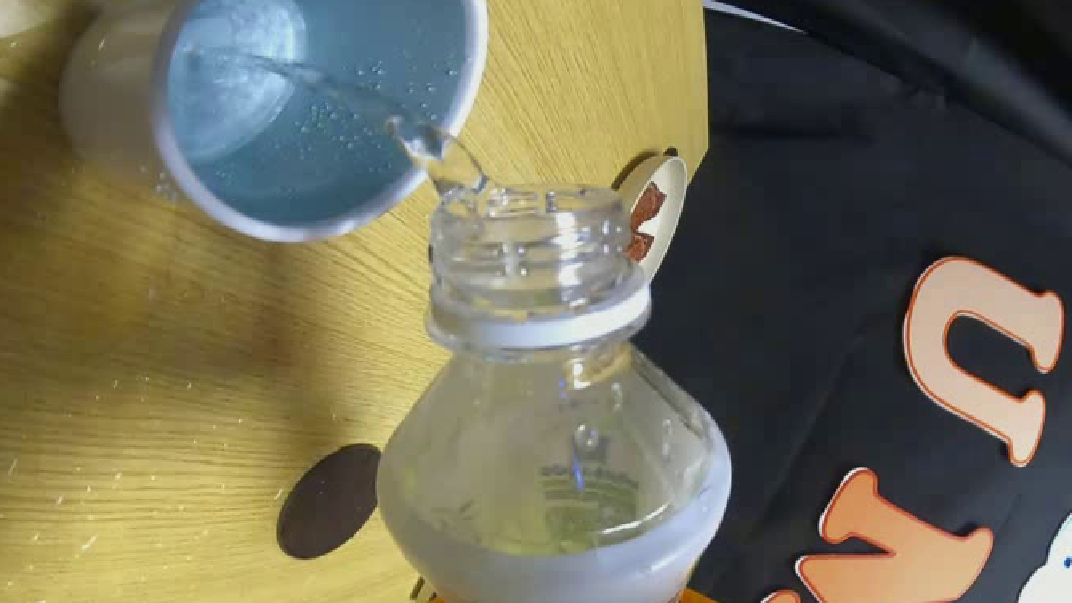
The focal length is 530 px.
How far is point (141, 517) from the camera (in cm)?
20.4
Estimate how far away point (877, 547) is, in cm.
59.3
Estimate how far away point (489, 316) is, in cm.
7.2
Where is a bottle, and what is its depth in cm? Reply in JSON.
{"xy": [555, 459], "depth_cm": 7.9}
